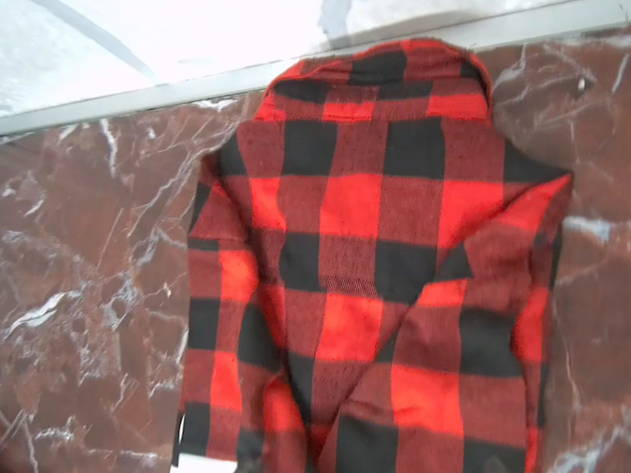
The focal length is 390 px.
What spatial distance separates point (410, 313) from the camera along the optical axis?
0.781 ft

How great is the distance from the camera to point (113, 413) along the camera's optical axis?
36.4 cm

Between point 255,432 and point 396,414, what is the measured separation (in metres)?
0.096

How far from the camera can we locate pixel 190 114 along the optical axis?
37.9 cm

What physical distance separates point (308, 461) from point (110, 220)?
288 mm

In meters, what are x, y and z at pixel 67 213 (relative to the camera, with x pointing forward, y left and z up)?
(0.445, 0.248, 0.021)

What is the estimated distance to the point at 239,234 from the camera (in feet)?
1.013

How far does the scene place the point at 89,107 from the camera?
0.475m

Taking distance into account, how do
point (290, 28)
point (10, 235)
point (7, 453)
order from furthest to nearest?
point (10, 235) > point (7, 453) > point (290, 28)

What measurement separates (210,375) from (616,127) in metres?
0.310

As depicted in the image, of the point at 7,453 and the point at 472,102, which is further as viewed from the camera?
the point at 7,453

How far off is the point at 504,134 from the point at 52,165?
46.2 centimetres

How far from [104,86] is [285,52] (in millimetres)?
224

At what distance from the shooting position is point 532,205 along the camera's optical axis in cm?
20.4

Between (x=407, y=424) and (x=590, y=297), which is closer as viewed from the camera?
(x=590, y=297)

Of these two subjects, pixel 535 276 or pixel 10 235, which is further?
pixel 10 235

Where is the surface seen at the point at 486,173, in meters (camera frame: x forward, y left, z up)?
(0.225, -0.103, 0.035)

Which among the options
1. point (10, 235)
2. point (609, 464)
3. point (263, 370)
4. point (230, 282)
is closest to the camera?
point (609, 464)

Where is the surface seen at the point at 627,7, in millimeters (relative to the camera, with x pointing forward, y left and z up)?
(213, -184, 126)

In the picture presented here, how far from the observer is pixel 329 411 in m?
0.260

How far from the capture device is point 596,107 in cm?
21.2

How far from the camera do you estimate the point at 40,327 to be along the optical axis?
0.435 m

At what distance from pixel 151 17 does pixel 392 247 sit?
0.858 feet
